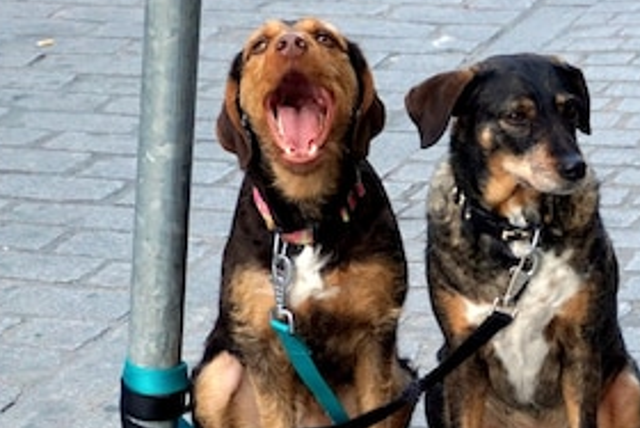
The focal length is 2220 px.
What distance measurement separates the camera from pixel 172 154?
18.1ft

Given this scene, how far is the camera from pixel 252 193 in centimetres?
543

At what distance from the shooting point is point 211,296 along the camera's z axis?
280 inches

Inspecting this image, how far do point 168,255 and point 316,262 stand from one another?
461mm

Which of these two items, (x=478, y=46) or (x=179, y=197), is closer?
(x=179, y=197)

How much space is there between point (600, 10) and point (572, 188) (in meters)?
5.29

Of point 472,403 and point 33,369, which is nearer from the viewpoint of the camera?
point 472,403

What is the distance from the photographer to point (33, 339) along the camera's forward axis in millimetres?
6848

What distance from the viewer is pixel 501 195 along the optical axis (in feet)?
17.0

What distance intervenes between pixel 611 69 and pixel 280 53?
14.5 ft

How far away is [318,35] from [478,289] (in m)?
0.71

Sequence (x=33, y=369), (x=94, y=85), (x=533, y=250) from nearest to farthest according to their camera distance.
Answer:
(x=533, y=250) → (x=33, y=369) → (x=94, y=85)

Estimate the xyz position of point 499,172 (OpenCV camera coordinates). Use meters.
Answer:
(0.42, -0.10, 5.14)

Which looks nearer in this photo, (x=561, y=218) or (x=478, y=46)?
(x=561, y=218)

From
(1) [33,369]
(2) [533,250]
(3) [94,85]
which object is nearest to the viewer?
(2) [533,250]

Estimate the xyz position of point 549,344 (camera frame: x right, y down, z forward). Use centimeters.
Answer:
(55, 31, 528)

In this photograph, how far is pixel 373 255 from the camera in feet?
17.5

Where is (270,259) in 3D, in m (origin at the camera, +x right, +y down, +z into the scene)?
(-0.12, 0.11, 5.34)

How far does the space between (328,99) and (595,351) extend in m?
0.87

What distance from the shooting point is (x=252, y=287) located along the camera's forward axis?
17.6 ft

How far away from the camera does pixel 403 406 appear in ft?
17.7

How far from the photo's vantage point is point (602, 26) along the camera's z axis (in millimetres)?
9899

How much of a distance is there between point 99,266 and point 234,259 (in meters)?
2.09
